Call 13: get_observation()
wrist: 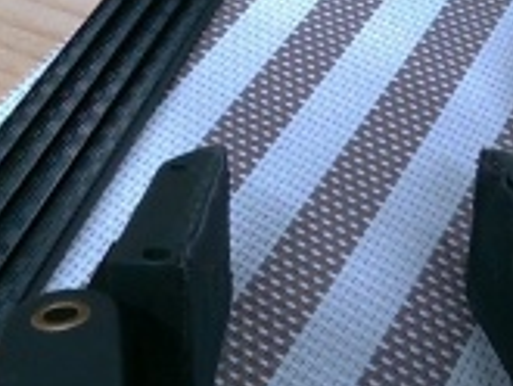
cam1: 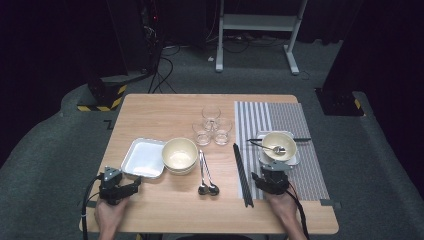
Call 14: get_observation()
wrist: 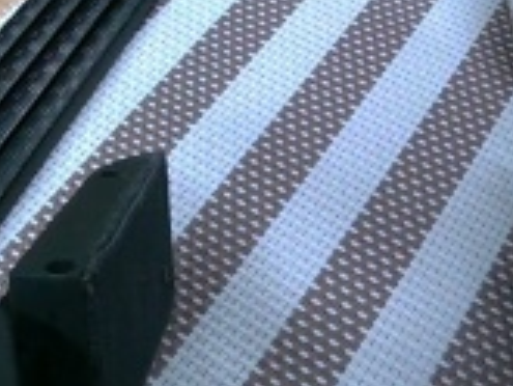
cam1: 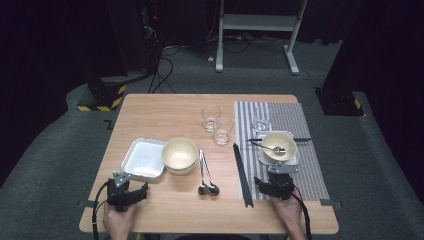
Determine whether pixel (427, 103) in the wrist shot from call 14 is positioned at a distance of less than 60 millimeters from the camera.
Nope

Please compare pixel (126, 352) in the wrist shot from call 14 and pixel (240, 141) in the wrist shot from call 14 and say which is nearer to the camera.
pixel (126, 352) in the wrist shot from call 14

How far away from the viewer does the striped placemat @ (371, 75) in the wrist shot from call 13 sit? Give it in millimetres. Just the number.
130

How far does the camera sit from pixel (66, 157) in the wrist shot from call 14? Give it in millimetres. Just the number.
121

